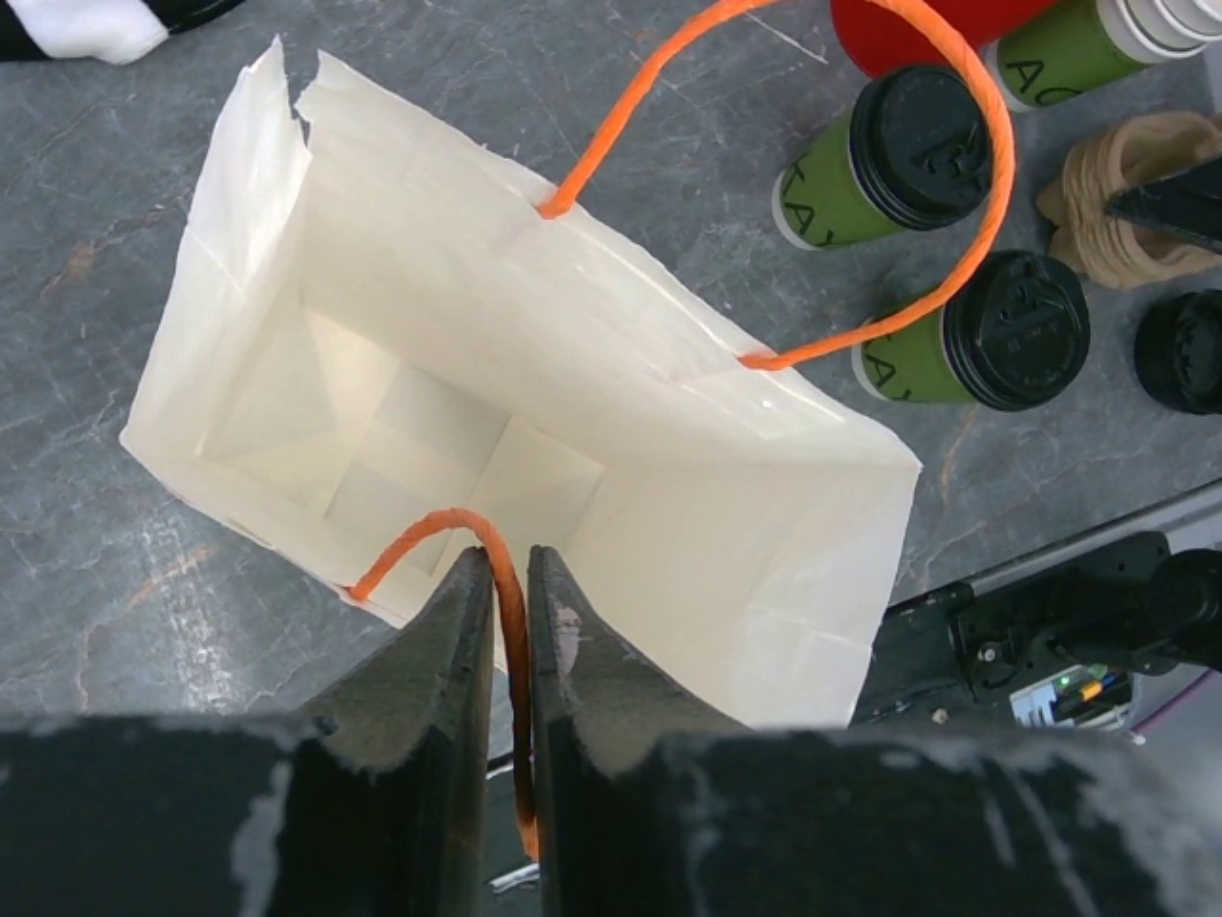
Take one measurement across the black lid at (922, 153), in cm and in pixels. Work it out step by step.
True size ~ 8.5 cm
Opposite edges: (894, 70), (946, 224)
Size in the image = sqrt((946 - 894)**2 + (224 - 70)**2) = 163 px
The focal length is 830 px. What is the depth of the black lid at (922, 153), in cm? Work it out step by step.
Depth = focal length * true size / size in the image = 830 * 8.5 / 163 = 43.3 cm
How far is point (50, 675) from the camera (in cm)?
42.8
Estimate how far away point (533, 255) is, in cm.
25.8
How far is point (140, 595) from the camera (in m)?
0.441
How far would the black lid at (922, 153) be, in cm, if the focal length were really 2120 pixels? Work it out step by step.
Depth = focal length * true size / size in the image = 2120 * 8.5 / 163 = 110.6 cm
